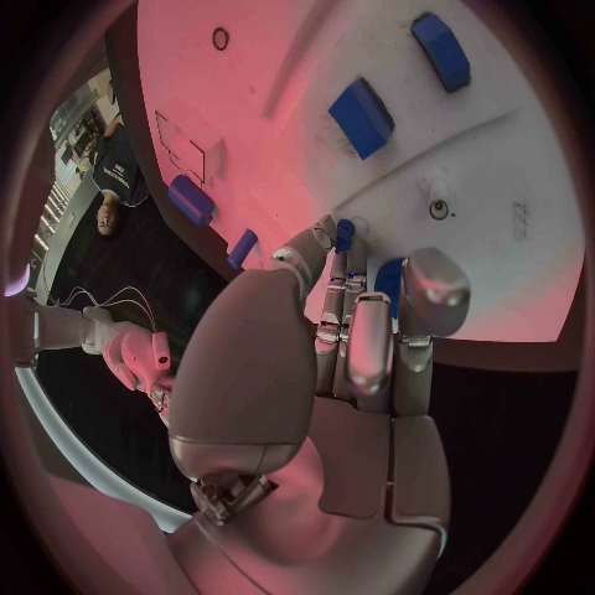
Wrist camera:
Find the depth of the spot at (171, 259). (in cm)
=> 106.9 centimeters.
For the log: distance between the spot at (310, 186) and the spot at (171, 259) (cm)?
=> 140.2 centimeters.
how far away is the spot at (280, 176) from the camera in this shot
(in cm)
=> 11.4 centimeters.
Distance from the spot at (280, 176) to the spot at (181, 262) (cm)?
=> 136.3 centimeters.
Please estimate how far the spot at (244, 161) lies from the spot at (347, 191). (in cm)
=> 8.8 centimeters.
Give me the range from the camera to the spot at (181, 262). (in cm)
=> 111.8 centimeters.
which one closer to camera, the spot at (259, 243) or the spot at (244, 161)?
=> The spot at (244, 161).
